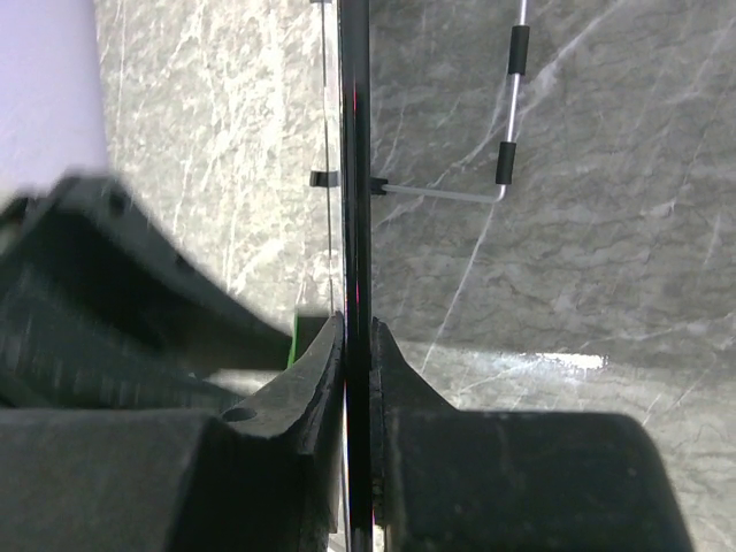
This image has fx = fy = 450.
depth from camera for the point at 283,85 44 centimeters
What is the depth value of the point at 449,306? 34 centimeters
What distance separates the point at 323,221 from the camera? 42 centimeters
For this photo, is the point at 78,122 or the point at 372,393 closer to the camera? the point at 372,393
Seen from the camera, which is farther off, the point at 86,36 or the point at 698,113? the point at 86,36
Please determine how far apart the point at 78,122 and the point at 449,306 are. 73 centimeters
